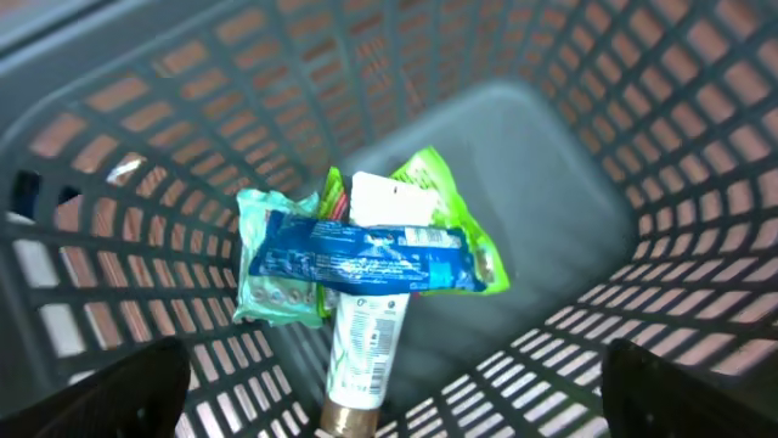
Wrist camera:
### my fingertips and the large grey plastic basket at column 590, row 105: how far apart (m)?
Around 0.352 m

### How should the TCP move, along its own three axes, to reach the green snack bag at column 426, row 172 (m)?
Right by 0.032 m, down by 0.045 m, forward by 0.265 m

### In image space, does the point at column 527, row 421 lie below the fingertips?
Yep

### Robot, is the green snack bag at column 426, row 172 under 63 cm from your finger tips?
Yep

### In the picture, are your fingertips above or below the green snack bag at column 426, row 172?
Below

